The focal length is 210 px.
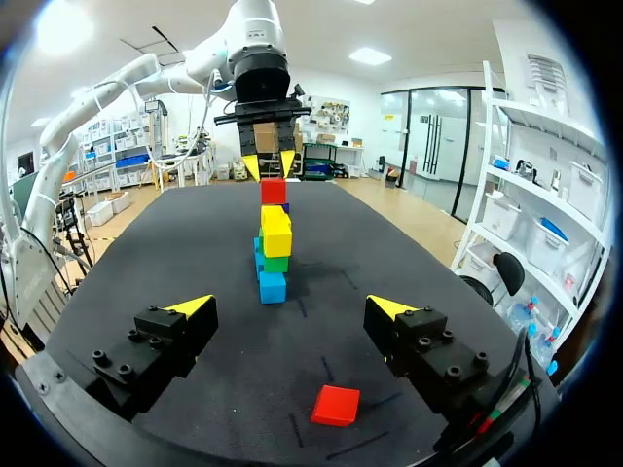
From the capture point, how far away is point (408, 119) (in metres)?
3.531

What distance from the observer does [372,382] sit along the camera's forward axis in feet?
0.479

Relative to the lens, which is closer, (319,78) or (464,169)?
(464,169)

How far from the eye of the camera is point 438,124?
281.6 cm

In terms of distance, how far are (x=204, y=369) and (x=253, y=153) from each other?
0.862ft

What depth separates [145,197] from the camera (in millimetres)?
2853

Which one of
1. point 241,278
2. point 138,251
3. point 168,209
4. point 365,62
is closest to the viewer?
point 241,278

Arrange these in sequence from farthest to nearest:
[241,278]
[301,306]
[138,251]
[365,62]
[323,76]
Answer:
[323,76] → [365,62] → [138,251] → [241,278] → [301,306]

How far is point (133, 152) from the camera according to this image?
10.755 ft

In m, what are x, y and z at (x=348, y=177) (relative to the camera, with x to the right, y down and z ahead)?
(1.125, -1.134, 4.500)

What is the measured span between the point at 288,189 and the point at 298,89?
2.153 metres

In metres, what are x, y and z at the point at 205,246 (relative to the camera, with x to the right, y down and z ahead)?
(-0.170, 0.035, 0.352)

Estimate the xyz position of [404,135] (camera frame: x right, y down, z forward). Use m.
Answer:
(2.330, -2.019, 3.774)

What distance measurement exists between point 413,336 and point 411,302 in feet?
0.769

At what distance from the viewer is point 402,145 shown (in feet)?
12.840

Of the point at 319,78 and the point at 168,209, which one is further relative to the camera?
the point at 319,78

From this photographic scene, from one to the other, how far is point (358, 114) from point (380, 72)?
122.1 cm

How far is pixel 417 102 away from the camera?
3146 mm

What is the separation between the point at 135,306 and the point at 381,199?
344.1 centimetres

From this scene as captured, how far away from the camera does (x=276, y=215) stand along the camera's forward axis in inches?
10.66

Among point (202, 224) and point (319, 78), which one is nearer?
point (202, 224)

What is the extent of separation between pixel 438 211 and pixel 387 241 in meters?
3.352

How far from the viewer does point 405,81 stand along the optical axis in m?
3.182
